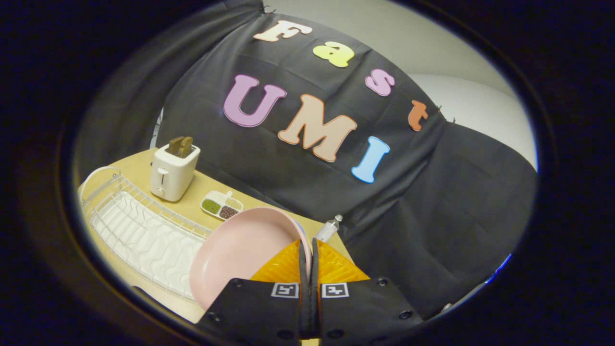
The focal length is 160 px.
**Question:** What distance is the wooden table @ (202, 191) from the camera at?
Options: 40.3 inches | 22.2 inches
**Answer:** 22.2 inches

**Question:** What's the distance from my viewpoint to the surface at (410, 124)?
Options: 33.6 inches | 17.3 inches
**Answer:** 33.6 inches

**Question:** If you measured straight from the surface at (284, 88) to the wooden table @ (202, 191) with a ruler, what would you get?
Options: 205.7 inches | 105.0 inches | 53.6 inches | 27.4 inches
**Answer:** 27.4 inches

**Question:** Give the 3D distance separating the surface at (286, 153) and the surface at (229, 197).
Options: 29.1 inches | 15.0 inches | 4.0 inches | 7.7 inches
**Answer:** 15.0 inches

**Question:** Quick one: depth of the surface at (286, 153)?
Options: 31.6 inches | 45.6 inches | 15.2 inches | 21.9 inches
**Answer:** 31.6 inches

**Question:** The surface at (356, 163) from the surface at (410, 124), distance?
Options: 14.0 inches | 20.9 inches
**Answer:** 20.9 inches

